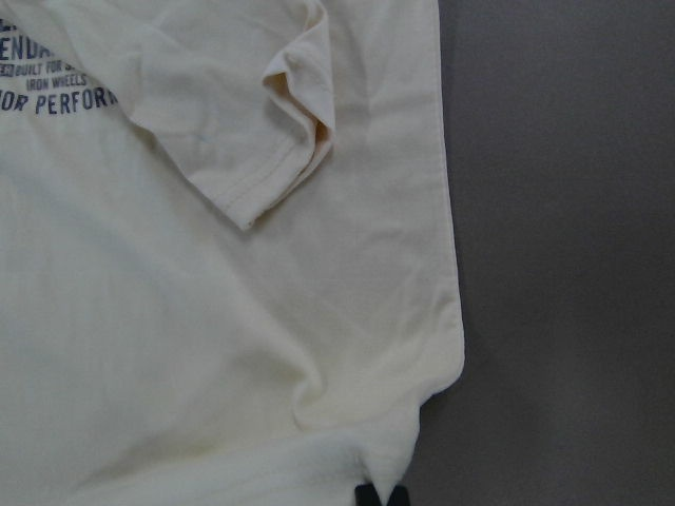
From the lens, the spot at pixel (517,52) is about 21.2 centimetres away.
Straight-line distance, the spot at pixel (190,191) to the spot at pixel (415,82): 11.6 centimetres.
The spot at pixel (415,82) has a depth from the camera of 21.7 centimetres.
